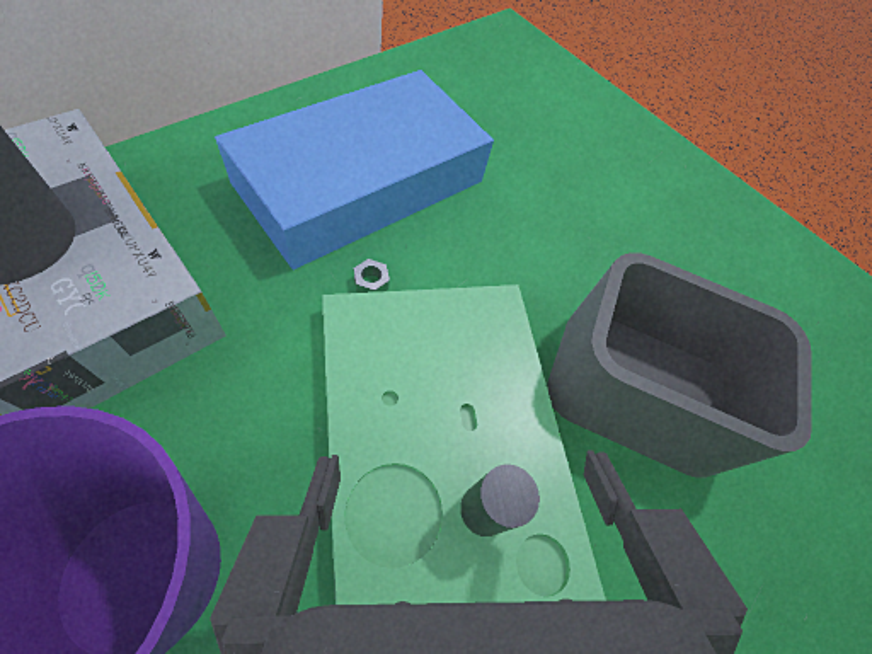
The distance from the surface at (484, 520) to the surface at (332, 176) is 8 in.
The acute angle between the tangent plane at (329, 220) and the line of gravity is 1 deg.
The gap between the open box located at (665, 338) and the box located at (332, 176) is 5 in.
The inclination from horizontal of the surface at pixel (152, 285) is 0 deg.
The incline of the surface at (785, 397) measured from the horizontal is 90 deg.
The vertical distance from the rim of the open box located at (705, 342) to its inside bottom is 2 in.
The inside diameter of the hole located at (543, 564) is 1 in.
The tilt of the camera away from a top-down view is 30 deg.
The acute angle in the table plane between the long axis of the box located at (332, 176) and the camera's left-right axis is 37 deg.
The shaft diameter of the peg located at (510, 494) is 1 in.
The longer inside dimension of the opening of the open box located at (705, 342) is 4 in.
